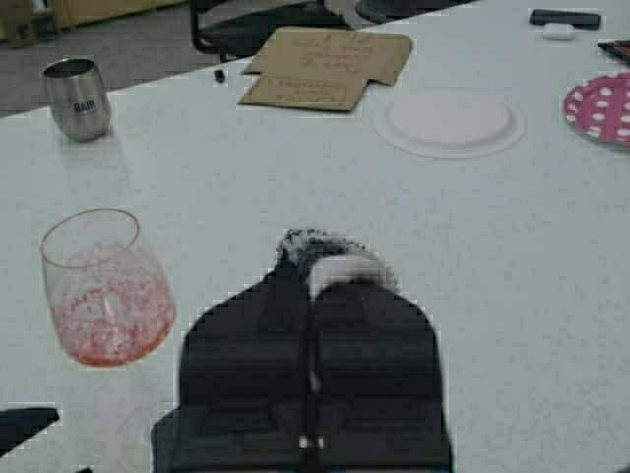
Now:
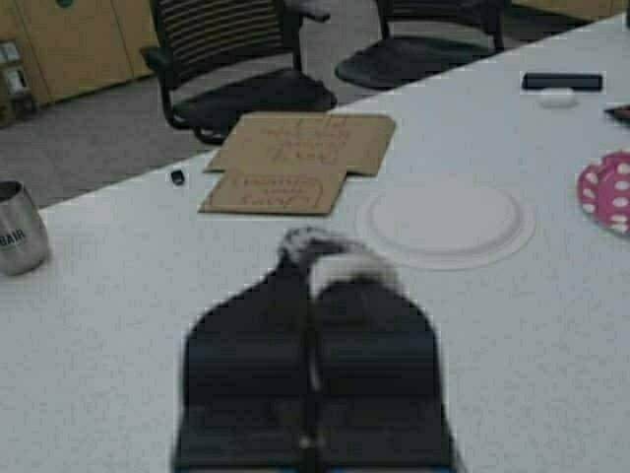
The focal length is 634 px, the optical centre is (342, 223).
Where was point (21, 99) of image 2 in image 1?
[43, 20]
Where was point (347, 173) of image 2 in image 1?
[369, 81]
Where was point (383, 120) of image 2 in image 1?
[403, 40]
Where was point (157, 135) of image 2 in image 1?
[176, 64]
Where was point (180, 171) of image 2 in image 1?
[221, 71]
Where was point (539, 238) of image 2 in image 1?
[527, 139]
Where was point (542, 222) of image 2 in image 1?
[531, 127]
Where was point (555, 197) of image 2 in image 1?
[545, 110]
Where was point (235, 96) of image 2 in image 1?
[259, 24]
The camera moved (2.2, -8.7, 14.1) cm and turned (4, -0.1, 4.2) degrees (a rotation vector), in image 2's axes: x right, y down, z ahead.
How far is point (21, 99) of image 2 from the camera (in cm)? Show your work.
In image 1: (43, 20)
Lens distortion: small
Corrected for the turn = (43, 20) rotated by (-4, 0.1, -4.2) degrees = (38, 90)
Shift in x = 38 − 21 = 17 px
Pixels from centre = 38 − 342 = -304 px
Depth = (focal length × move right − pixels from centre × move ahead) ÷ shift = (634 × 2.2 − (-304) × 14.1) ÷ 17 = (1394.8 − (-4286.4)) ÷ 17 = 5681.2 ÷ 17 = 334.2 cm
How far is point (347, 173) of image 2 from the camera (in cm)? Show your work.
In image 1: (369, 81)
Lens distortion: small
Corrected for the turn = (369, 81) rotated by (-4, 0.1, -4.2) degrees = (361, 125)
Shift in y = 125 − 173 = -48 px
Pixels from centre = 125 − 223 = -98 px
Depth = (focal length × move down − pixels from centre × move ahead) ÷ shift = (634 × (-8.7) − (-98) × 14.1) ÷ (-48) = (-5515.8 − (-1381.8)) ÷ (-48) = -4134 ÷ (-48) = 86.1 cm
